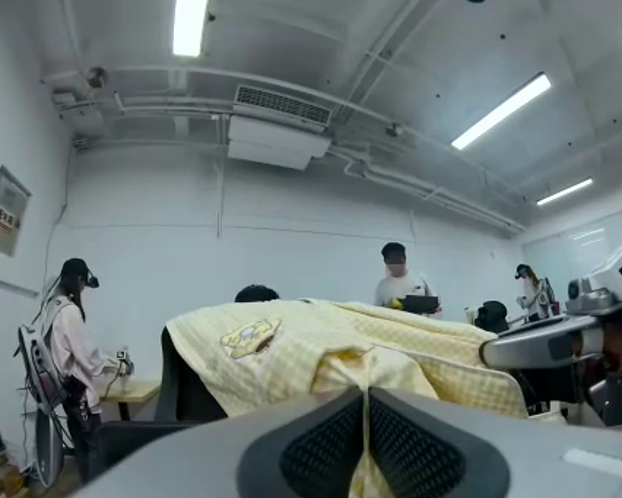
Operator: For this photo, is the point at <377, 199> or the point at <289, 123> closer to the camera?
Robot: The point at <289, 123>.
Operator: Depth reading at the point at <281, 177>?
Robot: 8.7 ft.
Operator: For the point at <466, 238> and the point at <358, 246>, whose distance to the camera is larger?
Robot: The point at <466, 238>.
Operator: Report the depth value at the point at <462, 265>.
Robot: 10.8 ft.
